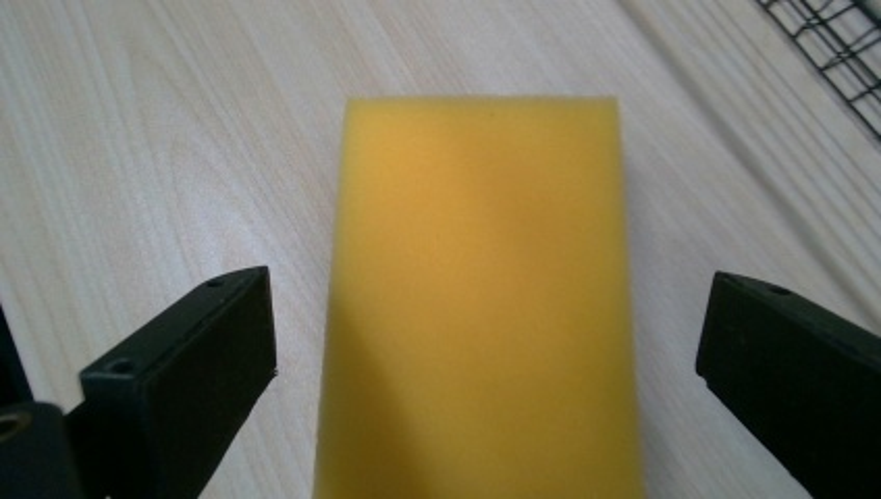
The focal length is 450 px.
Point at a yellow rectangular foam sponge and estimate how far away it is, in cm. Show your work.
Location: (478, 394)
Edges: (329, 298), (628, 298)
Apparent size = 628 − 329 = 299 px
Real size ≈ 6.8 cm
Depth = focal length × real size / apparent size = 450 × 6.8 / 299 = 10.2 cm
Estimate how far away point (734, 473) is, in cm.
11.9
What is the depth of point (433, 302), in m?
0.102
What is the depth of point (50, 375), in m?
0.138
